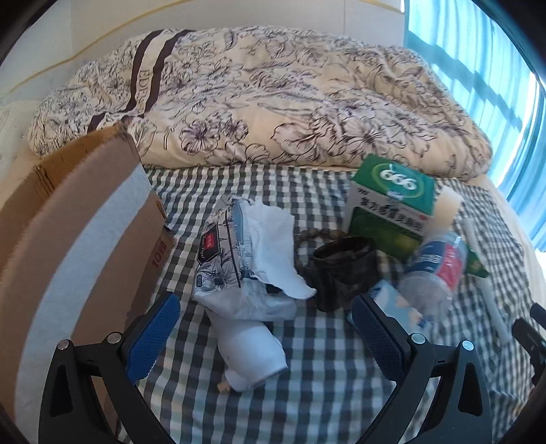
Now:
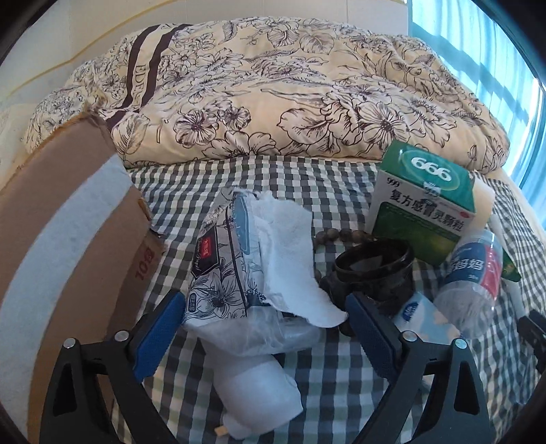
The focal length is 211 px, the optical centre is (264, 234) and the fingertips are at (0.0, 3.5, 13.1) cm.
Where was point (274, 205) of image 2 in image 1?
[264, 209]
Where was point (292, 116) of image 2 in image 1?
[284, 130]
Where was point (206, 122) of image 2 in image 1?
[208, 132]
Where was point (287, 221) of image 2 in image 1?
[274, 222]
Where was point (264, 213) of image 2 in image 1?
[256, 215]
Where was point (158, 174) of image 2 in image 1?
[164, 177]
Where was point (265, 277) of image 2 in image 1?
[254, 260]
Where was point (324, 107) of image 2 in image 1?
[313, 122]
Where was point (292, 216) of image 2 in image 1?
[278, 218]
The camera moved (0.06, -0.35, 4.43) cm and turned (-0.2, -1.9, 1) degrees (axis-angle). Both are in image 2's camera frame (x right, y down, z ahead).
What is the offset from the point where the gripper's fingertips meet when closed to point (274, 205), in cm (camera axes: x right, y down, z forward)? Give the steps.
Match in image 1: (264, 209)
Lens distortion: small
Without the rotation = (264, 209) rotated by (0.2, 1.9, -1) degrees = (271, 208)
Shift in x = 271 - 274 = -3 px, too small to triangulate
Depth: about 15.2 cm
Right of the camera = (x - centre x) * depth / focal length = (274 - 264) * 15.2 / 211 = 0.7 cm
Down from the camera = (y - centre y) * depth / focal length = (205 - 234) * 15.2 / 211 = -2.1 cm
Offset = (right, down, depth) - fingertips = (0.7, -2.1, 15.2) - (0.0, 3.5, 13.1) = (0.7, -5.6, 2.1) cm
If I closed now, would that point be between the fingertips? no
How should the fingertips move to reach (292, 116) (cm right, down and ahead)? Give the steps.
Match in image 1: (284, 130)
Lens distortion: too large to triangulate
Depth: about 24.7 cm
Right of the camera: about 3.7 cm
Down from the camera: about -15.7 cm
Offset = (right, down, depth) - fingertips = (3.7, -15.7, 24.7) - (0.0, 3.5, 13.1) = (3.7, -19.2, 11.6) cm
If I closed now, would that point be between the fingertips? no
